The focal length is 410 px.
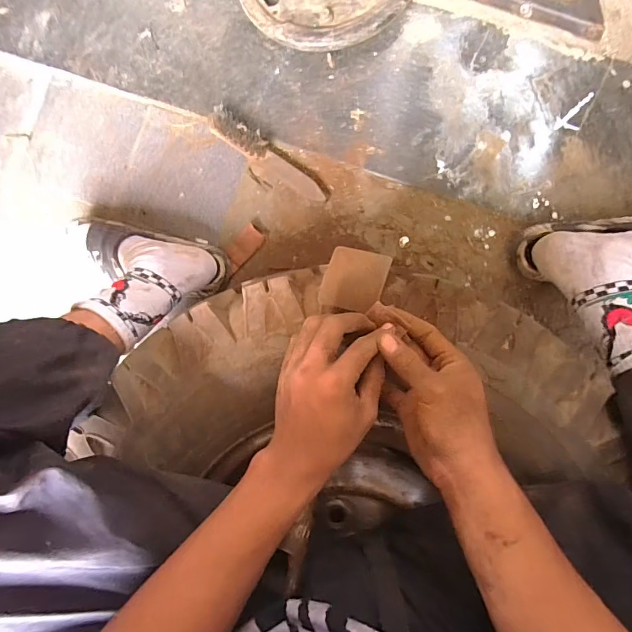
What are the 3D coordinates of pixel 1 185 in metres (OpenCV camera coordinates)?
(-0.533, -0.221, 0.688)

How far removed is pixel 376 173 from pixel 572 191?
29.3cm

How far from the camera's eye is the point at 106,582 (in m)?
0.335

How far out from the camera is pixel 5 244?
2.238 ft

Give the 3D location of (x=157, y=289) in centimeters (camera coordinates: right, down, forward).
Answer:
(-21.3, -3.6, 54.9)

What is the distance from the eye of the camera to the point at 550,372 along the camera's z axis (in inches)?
17.96

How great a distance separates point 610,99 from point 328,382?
25.70 inches

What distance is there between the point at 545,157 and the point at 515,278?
0.188 meters

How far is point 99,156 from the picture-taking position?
681mm

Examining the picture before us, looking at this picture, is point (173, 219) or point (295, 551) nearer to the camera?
point (295, 551)

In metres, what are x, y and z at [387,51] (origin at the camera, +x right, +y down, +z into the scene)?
(0.112, -0.418, 0.653)

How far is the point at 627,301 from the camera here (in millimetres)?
493

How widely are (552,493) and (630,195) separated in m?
0.476

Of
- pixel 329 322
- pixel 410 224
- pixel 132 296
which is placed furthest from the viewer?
pixel 410 224

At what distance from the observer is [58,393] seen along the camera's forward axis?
16.29 inches

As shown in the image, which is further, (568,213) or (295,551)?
(568,213)

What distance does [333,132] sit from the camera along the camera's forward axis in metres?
0.659

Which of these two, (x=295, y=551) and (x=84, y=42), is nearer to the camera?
(x=295, y=551)

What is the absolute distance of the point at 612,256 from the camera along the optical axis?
1.711 ft

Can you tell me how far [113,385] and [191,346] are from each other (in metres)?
0.106

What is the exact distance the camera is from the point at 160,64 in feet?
2.198

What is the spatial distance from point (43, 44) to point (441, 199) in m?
0.701

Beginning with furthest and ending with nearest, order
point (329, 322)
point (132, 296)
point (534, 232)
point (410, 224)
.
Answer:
point (410, 224)
point (534, 232)
point (132, 296)
point (329, 322)
